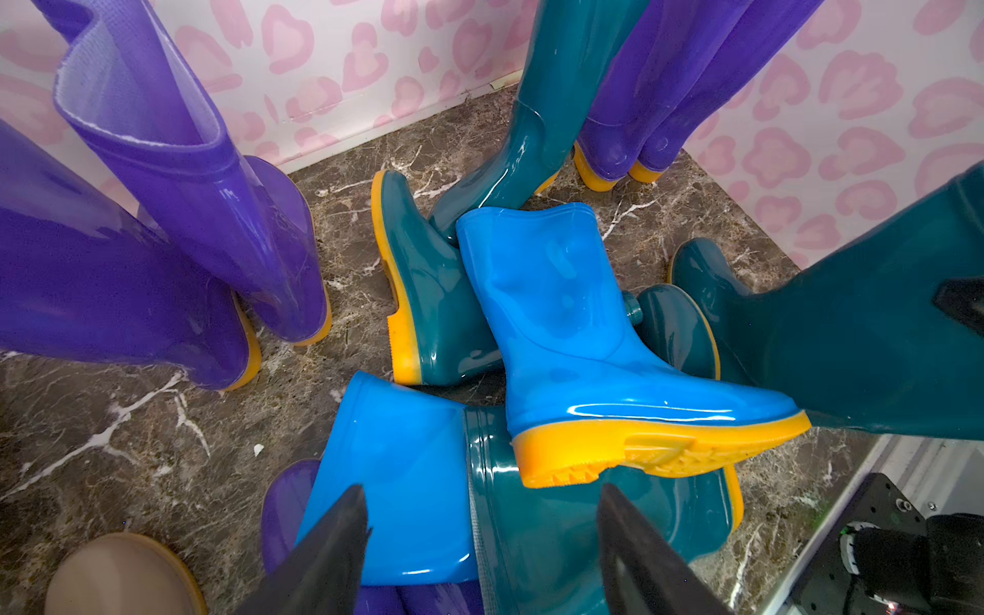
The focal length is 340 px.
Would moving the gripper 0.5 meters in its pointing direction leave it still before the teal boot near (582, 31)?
Nope.
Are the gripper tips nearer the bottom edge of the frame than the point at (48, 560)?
Nope.
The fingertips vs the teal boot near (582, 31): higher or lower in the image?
Lower.
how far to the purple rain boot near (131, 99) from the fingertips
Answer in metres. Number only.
0.224
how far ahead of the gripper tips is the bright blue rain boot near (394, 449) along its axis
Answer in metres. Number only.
0.154
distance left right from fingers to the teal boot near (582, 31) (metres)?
right: 0.083
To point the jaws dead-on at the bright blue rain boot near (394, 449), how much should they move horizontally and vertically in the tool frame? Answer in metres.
left: 0.075; down: 0.153
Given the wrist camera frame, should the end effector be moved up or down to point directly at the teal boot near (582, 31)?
up
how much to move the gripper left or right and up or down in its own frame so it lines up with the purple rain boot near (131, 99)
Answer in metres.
left: 0.162; up: 0.097
